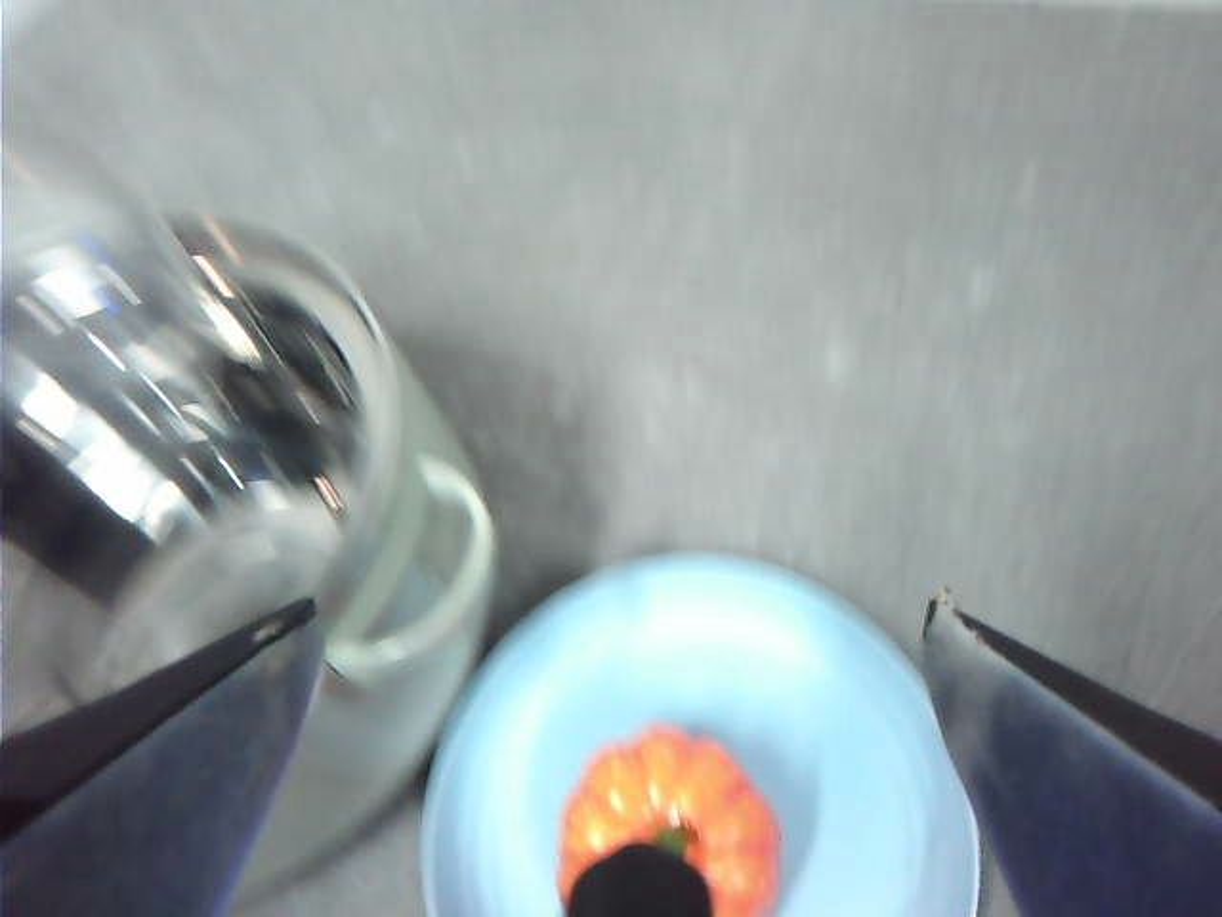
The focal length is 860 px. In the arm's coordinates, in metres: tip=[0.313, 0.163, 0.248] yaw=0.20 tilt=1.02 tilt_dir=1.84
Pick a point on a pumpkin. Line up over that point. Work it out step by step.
Pumpkin: pixel (669, 828)
Where the gripper would land: (689, 907)
Error right in the image ≈ -0.003 m
Error up in the image ≈ 0.013 m
Image right, in the arm's axes = (cos(yaw), sin(yaw)) = (cos(0.20), sin(0.20)) = (0.980, 0.199)
Image up, in the arm's axes = (-sin(yaw), cos(yaw)) = (-0.199, 0.980)
Move = error right × image right + error up × image up = -0.003 × (0.980, 0.199) + 0.013 × (-0.199, 0.980) = (-0.006, 0.012) m
New position = tip + move = (0.313, 0.163) + (-0.006, 0.012) = (0.307, 0.175) m
Length of the move = √((-0.006)² + 0.012²) = 0.013 m
Lined up before the move (within 0.02 m)? 0.013 < 0.02, so yes
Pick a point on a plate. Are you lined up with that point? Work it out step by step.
Plate: pixel (839, 669)
Where the gripper would land: (689, 907)
Error right in the image ≈ 0.065 m
Error up in the image ≈ 0.083 m
Image right, in the arm's axes = (cos(yaw), sin(yaw)) = (cos(0.20), sin(0.20)) = (0.980, 0.199)
Image up, in the arm's axes = (-sin(yaw), cos(yaw)) = (-0.199, 0.980)
Move = error right × image right + error up × image up = 0.065 × (0.980, 0.199) + 0.083 × (-0.199, 0.980) = (0.047, 0.094) m
New position = tip + move = (0.313, 0.163) + (0.047, 0.094) = (0.360, 0.257) m
Length of the move = √(0.047² + 0.094²) = 0.105 m
Lined up (within 0.02 m)? 0.105 ≥ 0.02, so no
